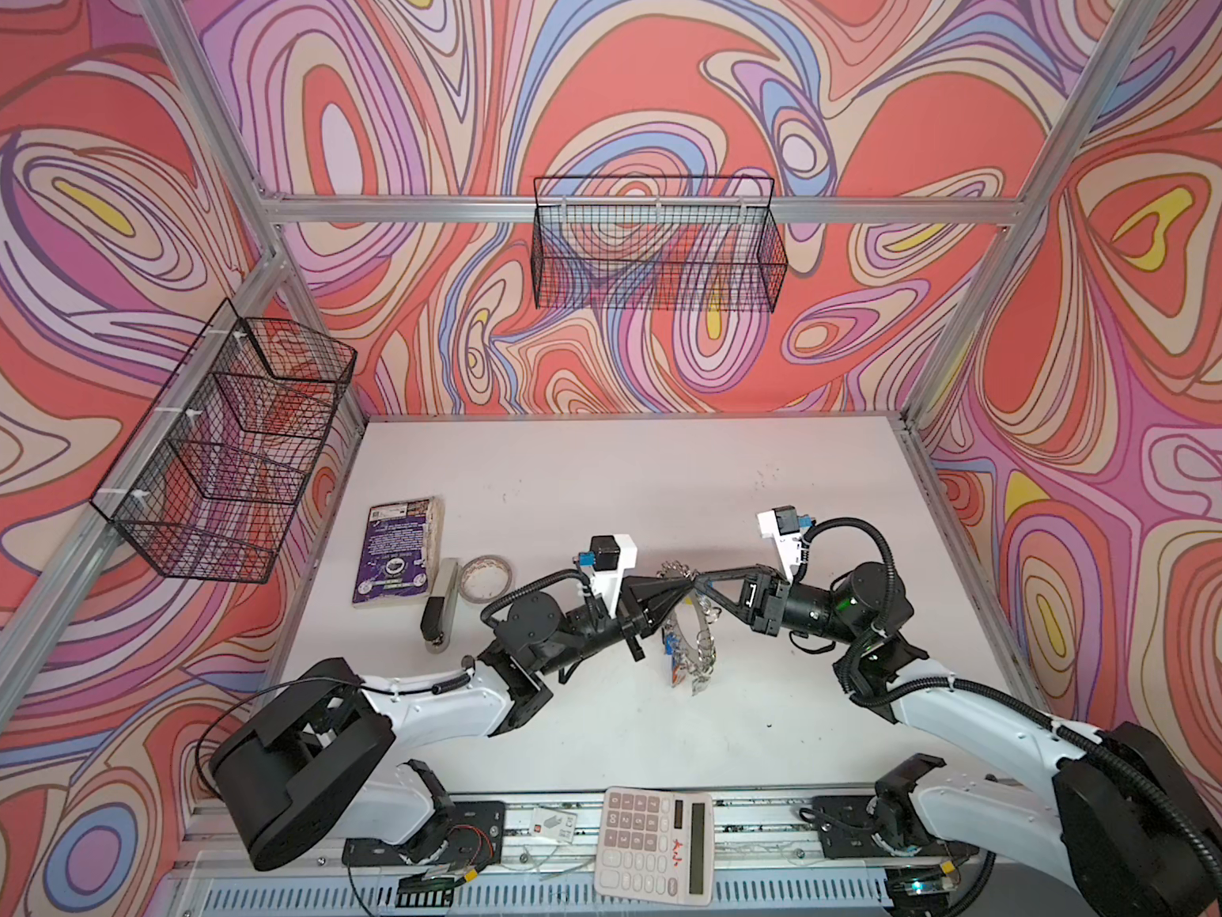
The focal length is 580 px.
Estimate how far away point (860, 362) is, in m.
1.199
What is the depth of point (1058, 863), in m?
0.477
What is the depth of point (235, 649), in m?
0.866
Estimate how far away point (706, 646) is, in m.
0.700
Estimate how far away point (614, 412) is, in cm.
128.7
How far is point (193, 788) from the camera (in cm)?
76.3
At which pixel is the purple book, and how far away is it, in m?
(398, 562), 0.975 m
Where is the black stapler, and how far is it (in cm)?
(436, 623), 86.5 cm
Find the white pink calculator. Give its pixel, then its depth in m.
(653, 845), 0.720 m
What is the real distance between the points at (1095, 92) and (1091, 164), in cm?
9.0
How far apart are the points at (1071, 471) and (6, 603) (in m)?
1.278
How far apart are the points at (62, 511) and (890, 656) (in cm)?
88.7
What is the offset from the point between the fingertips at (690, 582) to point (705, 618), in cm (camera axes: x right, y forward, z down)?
1.7, -1.7, 3.9
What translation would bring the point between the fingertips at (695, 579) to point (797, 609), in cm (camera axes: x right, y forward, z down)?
11.3, -4.0, 2.8
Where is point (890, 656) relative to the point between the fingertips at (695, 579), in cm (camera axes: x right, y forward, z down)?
20.8, -6.5, 7.4
